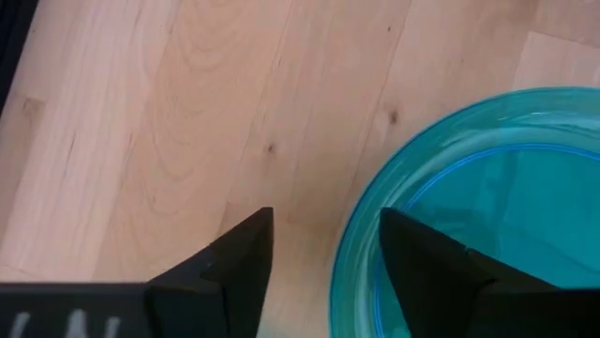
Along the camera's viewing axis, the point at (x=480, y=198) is 110 mm out.
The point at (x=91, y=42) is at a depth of 128 mm.
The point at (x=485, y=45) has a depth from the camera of 114 mm.
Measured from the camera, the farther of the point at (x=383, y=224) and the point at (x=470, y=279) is the point at (x=383, y=224).
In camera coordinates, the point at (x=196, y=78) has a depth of 123 mm.
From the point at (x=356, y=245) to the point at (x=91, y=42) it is 138 mm.
